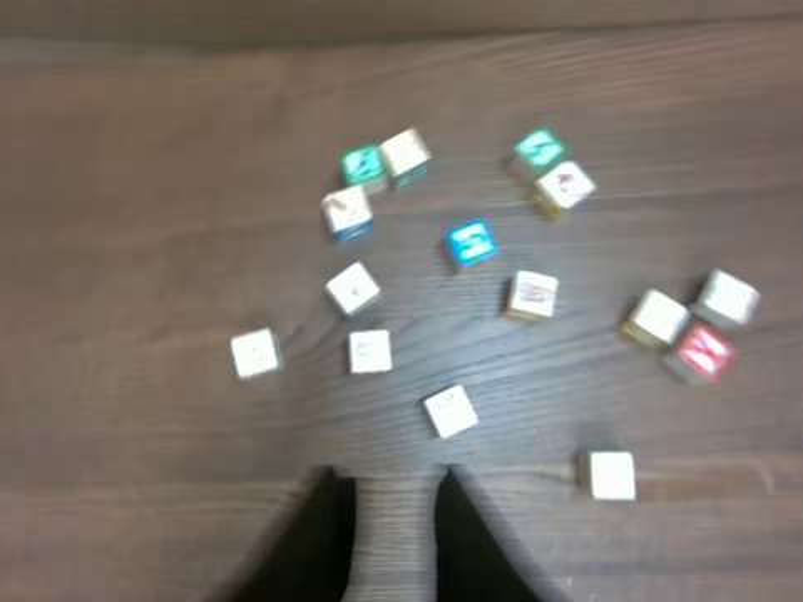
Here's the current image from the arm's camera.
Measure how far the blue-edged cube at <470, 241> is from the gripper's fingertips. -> 13.5 inches
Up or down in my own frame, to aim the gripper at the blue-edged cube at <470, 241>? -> down
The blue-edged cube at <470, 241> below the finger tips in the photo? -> no
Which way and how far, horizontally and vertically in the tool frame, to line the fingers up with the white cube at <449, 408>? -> 2.1 inches to the right; 6.8 inches down
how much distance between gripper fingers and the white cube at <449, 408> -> 12.3 inches
